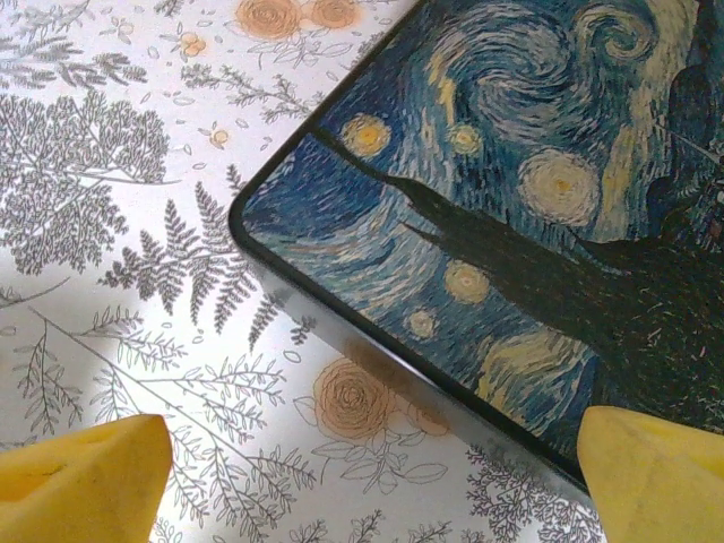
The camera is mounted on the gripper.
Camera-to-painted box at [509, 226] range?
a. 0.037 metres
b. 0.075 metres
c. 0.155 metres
c

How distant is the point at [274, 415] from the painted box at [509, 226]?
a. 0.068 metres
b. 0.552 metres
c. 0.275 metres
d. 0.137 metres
d

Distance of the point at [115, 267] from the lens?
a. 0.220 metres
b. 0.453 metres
a

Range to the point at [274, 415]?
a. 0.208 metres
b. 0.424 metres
a

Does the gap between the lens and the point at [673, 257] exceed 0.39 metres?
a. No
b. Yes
a

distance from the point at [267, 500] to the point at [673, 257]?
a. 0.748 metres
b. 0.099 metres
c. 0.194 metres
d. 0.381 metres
c

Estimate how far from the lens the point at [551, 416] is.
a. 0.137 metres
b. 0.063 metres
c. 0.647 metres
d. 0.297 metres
a

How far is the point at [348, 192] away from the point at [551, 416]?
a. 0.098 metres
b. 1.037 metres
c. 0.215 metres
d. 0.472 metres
a

